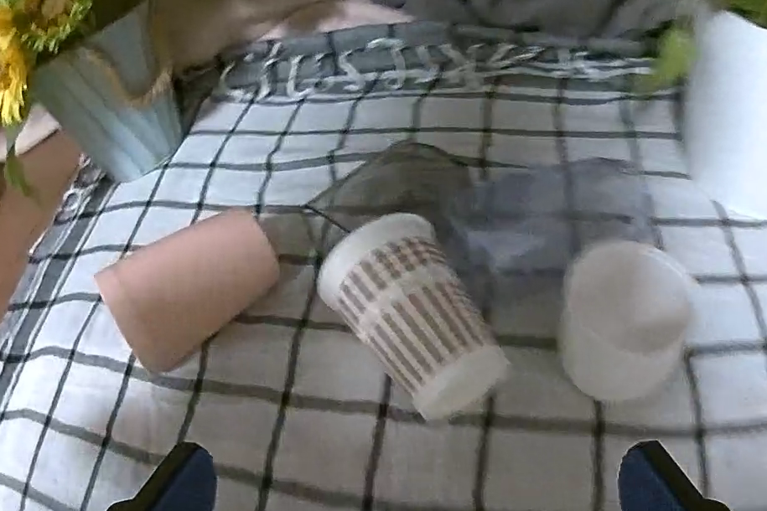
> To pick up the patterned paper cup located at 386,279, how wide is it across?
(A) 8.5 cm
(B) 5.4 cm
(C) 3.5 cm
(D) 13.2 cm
B
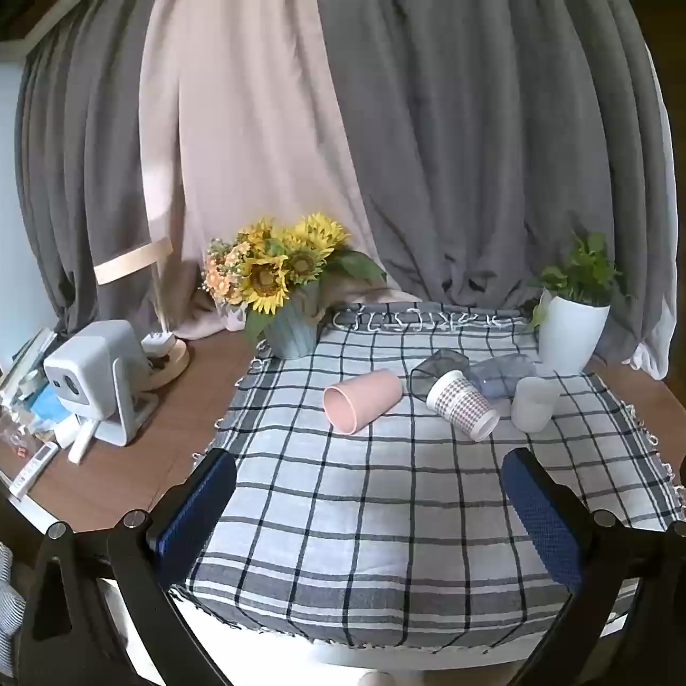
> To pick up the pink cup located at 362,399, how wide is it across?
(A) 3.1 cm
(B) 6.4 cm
B
